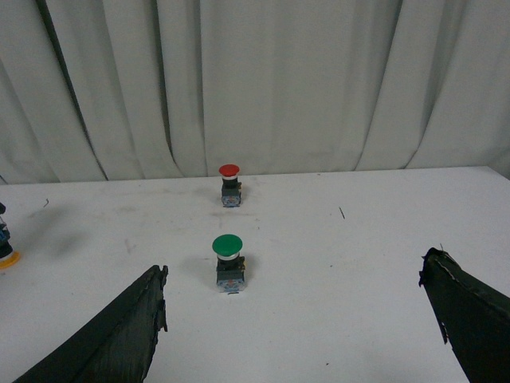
> What's the along-axis gap between the gripper tips and the green button @ 227,271?
(1) 229 mm
(2) 354 mm
(3) 149 mm
1
> Need to align with the green button @ 227,271: what's my horizontal and vertical correction?
(1) right by 45 mm, up by 220 mm
(2) left by 45 mm, down by 220 mm
(3) left by 45 mm, up by 220 mm
(4) right by 45 mm, down by 220 mm
2
